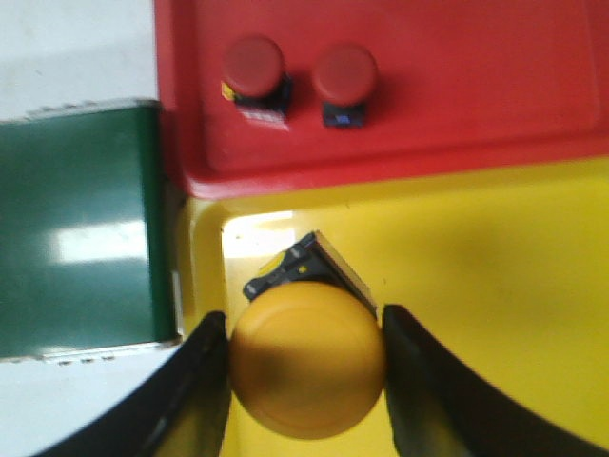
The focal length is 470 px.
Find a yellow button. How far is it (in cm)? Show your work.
Pixel: (306, 358)
Opposite edges: (307, 282), (307, 439)
Apparent size = 439 - 282 = 157 px
Actual size ≈ 3.3 cm
Depth = focal length * actual size / apparent size = 470 * 3.3 / 157 = 9.9 cm
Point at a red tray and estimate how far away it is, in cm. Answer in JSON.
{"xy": [476, 86], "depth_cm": 33.8}
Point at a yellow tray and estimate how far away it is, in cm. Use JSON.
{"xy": [495, 286], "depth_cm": 33.0}
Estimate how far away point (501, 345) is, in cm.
32.8
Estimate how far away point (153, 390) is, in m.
0.078
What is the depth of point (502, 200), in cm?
33.2
